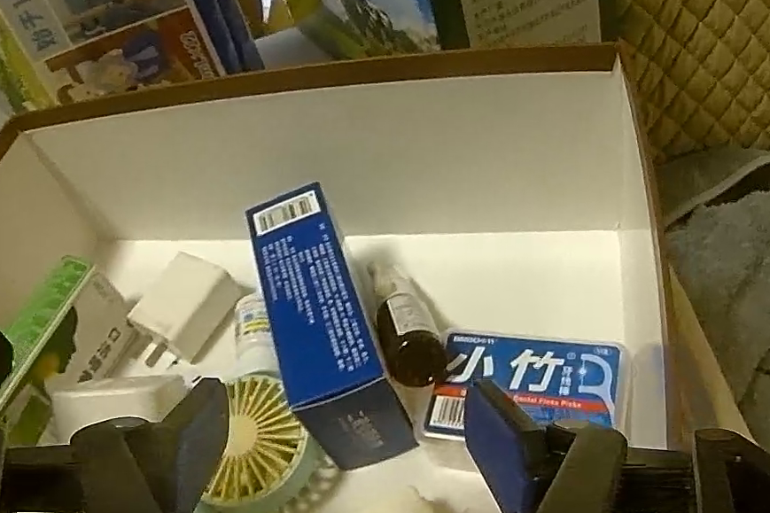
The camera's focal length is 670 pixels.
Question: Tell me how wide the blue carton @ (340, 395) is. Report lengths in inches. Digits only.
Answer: 1.5

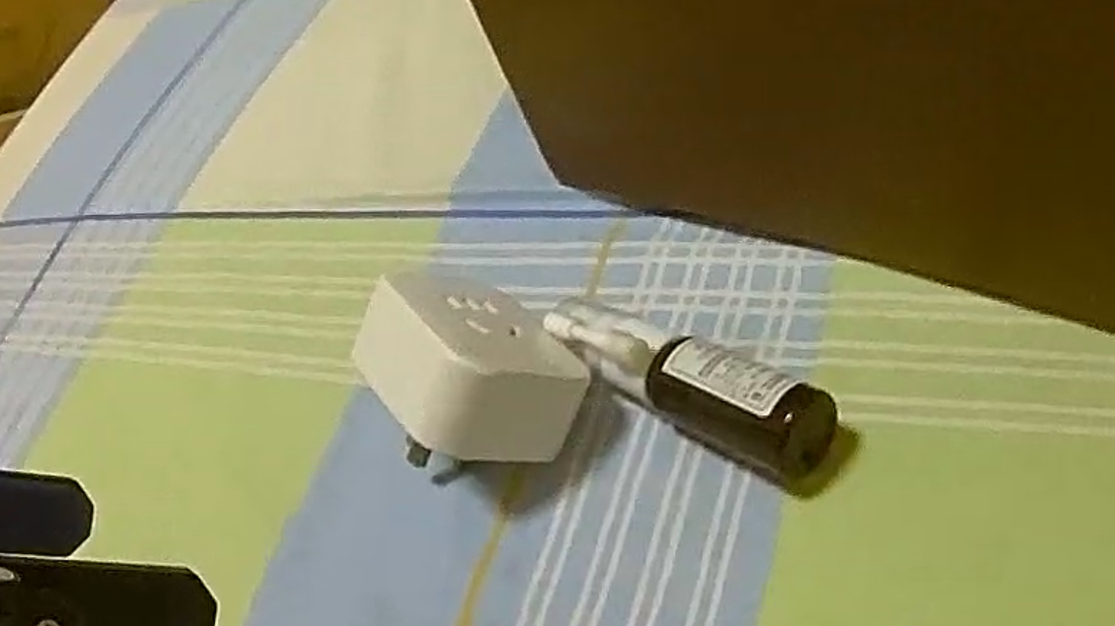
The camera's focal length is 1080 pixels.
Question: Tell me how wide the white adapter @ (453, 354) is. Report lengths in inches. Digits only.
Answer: 2.6

